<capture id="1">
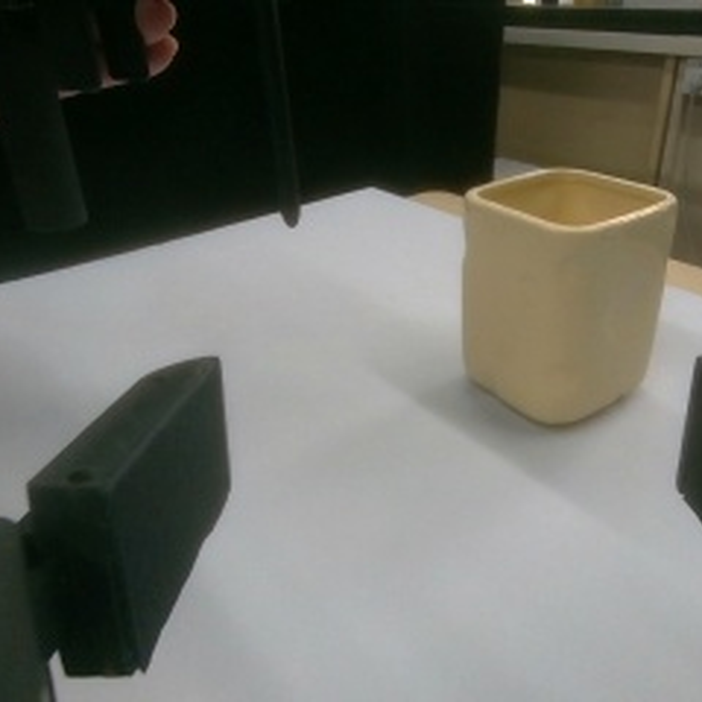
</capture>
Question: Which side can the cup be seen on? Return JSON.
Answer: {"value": "right"}

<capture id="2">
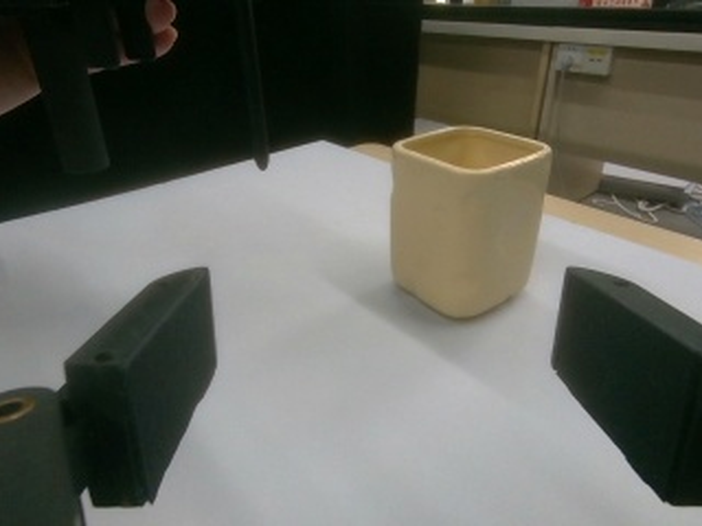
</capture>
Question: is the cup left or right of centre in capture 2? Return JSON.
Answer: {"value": "right"}

